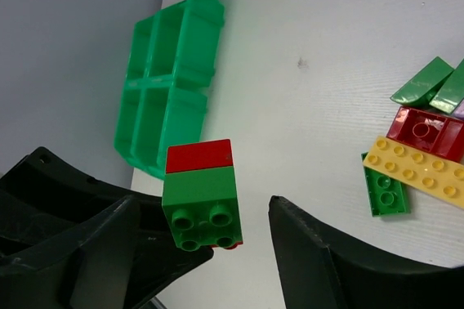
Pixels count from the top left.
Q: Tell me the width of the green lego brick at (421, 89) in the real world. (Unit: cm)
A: I'd say 2.2 cm.
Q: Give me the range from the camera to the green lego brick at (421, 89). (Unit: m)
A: Maybe 0.268 m.
